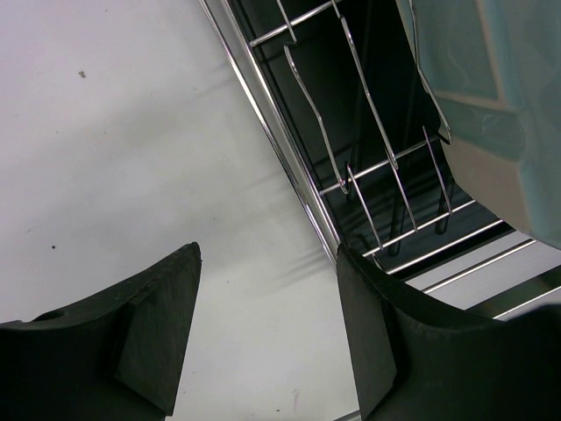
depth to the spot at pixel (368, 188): 28.1 centimeters
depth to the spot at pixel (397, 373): 7.3 centimeters
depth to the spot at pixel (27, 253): 29.6 centimeters
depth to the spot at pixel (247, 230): 31.0 centimeters
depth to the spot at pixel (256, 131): 28.2 centimeters
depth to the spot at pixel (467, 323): 6.6 centimeters
